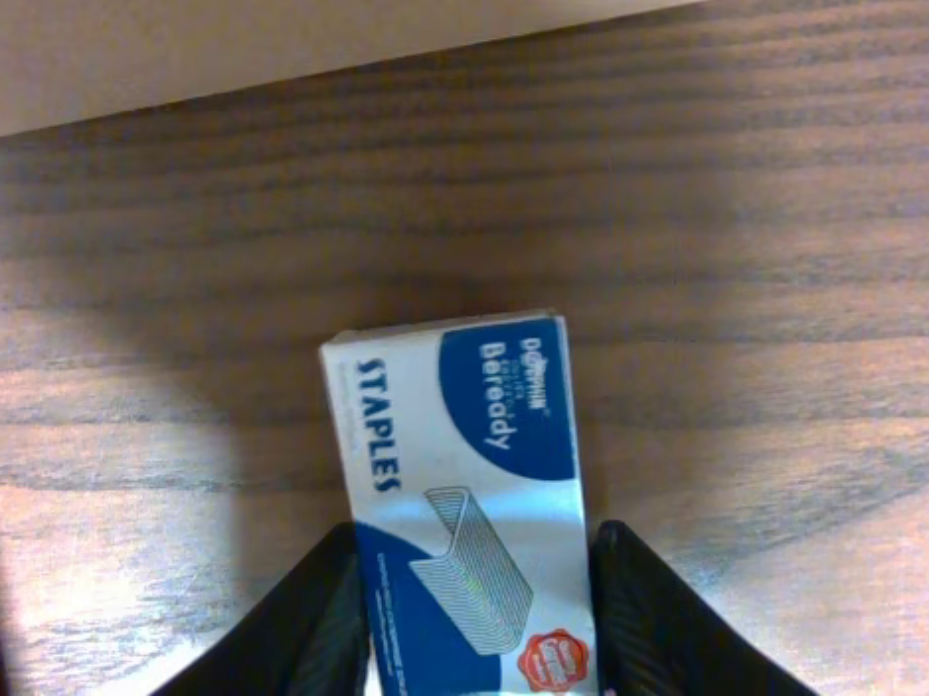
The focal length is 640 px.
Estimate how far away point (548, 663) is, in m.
0.083
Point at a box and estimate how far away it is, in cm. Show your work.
Position in the image: (449, 390)
Edges: (357, 524), (581, 500)
Span in pixels = sqrt((581 - 357)**2 + (524 - 500)**2) = 225 px
Actual span ~ 2.8 cm
Depth = focal length * actual span / span in pixels = 640 * 2.8 / 225 = 8.0 cm
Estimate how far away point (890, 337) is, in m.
0.096
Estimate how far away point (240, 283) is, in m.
0.094
